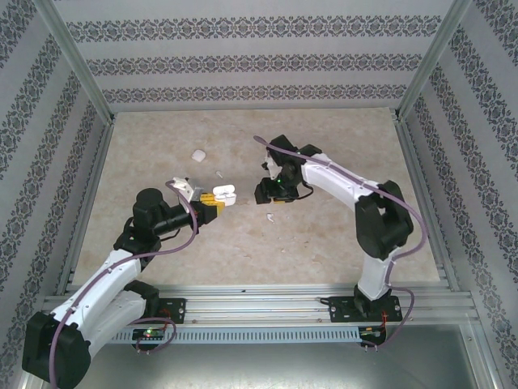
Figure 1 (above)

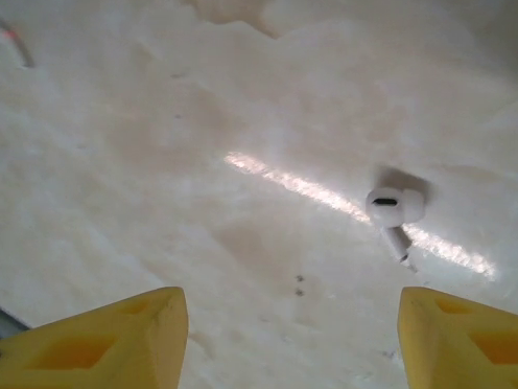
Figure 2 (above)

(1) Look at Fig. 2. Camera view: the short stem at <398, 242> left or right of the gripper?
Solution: right
